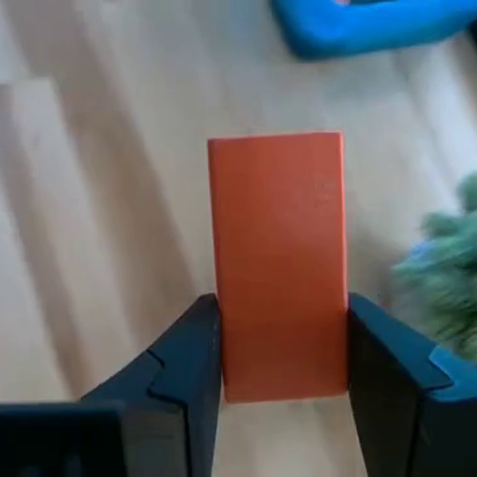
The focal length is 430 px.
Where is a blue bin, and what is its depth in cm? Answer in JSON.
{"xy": [330, 28], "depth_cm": 28.7}
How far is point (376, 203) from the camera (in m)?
0.323
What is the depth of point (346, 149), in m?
0.333
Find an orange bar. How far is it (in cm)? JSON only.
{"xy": [274, 172], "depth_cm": 9.2}
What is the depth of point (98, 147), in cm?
26.8
